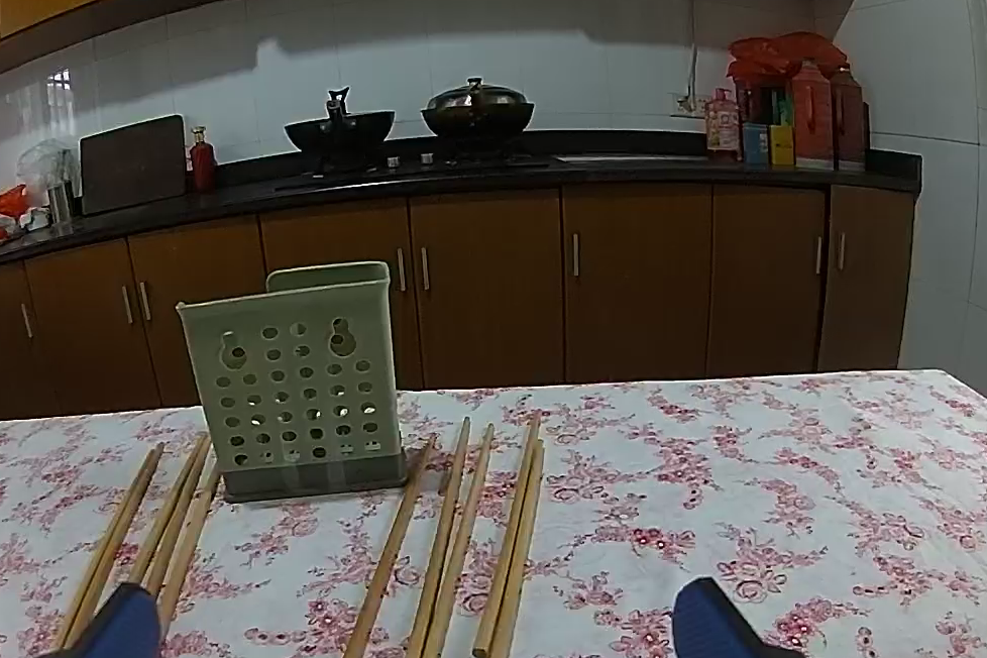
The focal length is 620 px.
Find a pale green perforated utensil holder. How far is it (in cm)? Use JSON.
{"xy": [295, 366], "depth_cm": 38.4}
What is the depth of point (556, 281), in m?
1.538
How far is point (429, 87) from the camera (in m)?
1.835
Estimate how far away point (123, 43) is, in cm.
176.1
